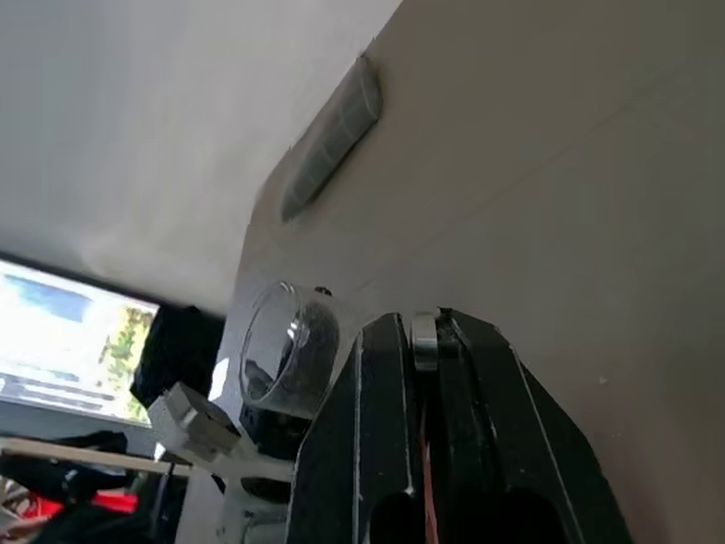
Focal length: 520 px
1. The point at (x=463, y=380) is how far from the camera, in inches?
2.8 inches
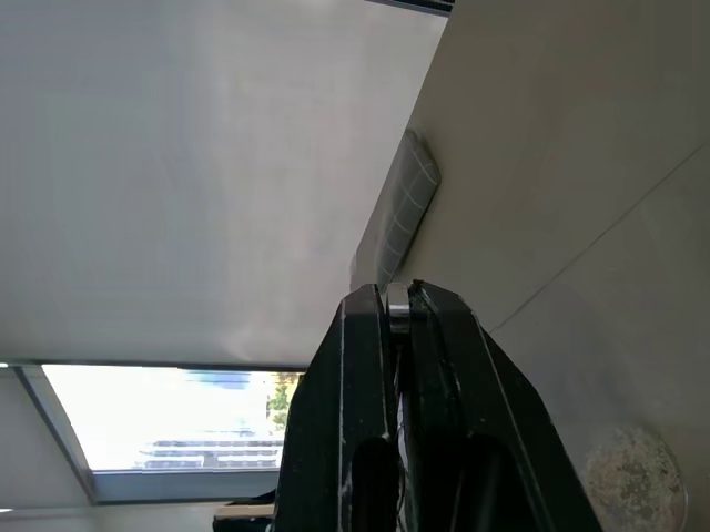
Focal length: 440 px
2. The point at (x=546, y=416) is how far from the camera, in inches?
2.4 inches
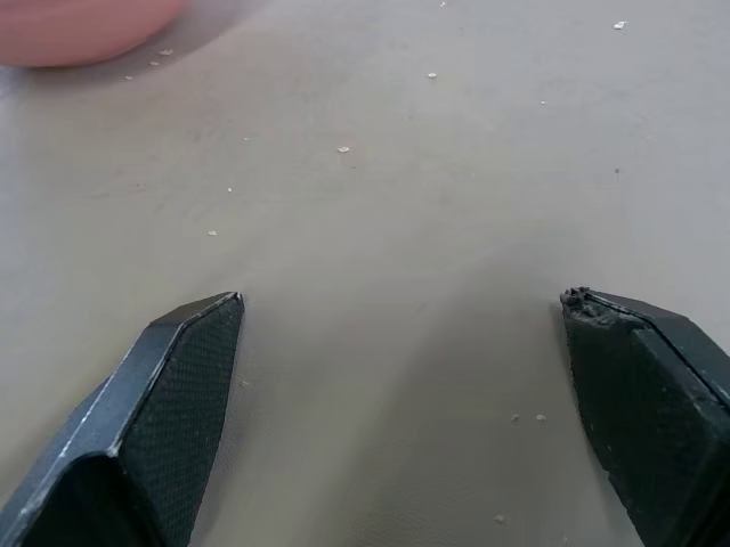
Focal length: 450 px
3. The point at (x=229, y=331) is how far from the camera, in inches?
3.4 inches
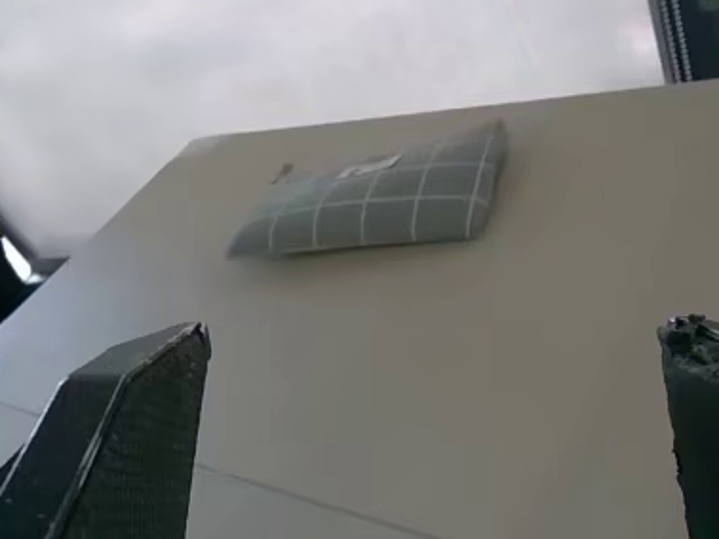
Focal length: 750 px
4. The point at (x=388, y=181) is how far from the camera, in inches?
21.7 inches
